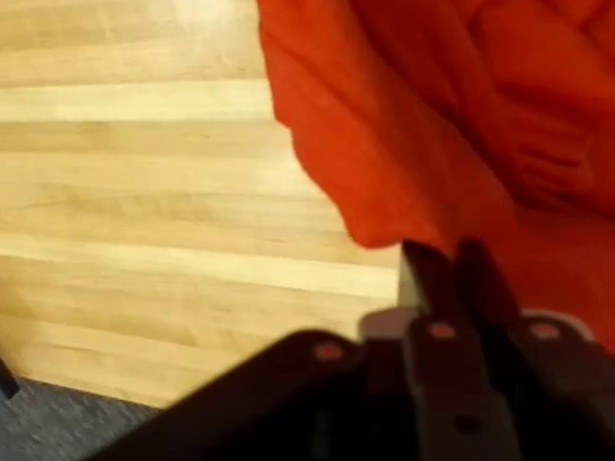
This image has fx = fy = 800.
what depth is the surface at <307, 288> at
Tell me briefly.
Along the camera's viewing axis, the surface at <307, 288> is 20.8 inches out.
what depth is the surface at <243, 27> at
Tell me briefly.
Along the camera's viewing axis, the surface at <243, 27> is 16.2 inches out.
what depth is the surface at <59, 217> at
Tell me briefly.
Along the camera's viewing axis, the surface at <59, 217> is 23.7 inches out.
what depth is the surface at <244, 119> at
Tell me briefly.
Along the camera's viewing axis, the surface at <244, 119> is 17.9 inches out.
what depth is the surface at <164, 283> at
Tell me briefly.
Along the camera's viewing axis, the surface at <164, 283> is 23.5 inches out.
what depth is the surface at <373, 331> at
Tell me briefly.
Along the camera's viewing axis, the surface at <373, 331> is 5.5 inches out.
